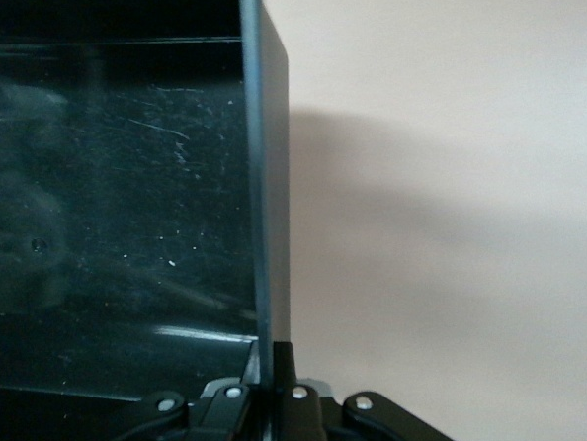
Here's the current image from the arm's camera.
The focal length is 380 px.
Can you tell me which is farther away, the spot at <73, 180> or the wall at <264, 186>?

spot at <73, 180>

